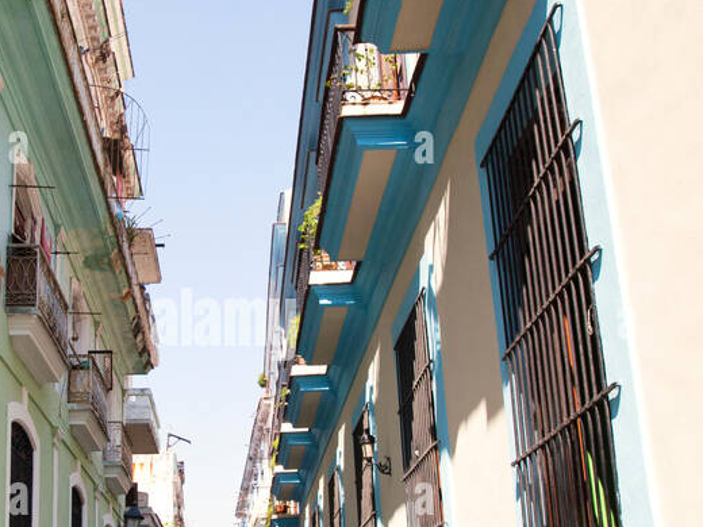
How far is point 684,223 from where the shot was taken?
3968 mm

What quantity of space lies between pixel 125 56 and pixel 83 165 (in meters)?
7.47

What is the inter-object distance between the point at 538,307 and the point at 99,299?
44.3 feet

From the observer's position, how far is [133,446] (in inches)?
832

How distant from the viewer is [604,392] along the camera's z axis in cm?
469

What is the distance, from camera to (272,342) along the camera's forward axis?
30033mm

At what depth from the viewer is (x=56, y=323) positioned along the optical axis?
1249 cm

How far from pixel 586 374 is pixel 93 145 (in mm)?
10336

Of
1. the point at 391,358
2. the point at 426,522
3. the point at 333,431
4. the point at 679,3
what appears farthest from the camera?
the point at 333,431

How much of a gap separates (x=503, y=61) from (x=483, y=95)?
452mm

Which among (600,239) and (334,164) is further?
(334,164)

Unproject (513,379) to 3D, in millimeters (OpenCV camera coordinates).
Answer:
(960, 711, 6207)

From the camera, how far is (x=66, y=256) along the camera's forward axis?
15.2 meters

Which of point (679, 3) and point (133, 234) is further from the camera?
point (133, 234)

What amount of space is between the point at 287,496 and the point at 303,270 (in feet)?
39.4

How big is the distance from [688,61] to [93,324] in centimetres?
1541

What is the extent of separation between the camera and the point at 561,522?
5419 millimetres

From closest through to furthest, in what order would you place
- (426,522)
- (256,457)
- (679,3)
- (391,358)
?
(679,3), (426,522), (391,358), (256,457)

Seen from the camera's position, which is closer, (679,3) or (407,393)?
(679,3)

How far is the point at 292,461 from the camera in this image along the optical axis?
2082 centimetres

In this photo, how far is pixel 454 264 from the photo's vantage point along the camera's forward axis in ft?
24.9

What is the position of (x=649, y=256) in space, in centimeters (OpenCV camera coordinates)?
(118, -1, 427)

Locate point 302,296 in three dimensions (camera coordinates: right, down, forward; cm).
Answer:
(-68, 46, 1360)
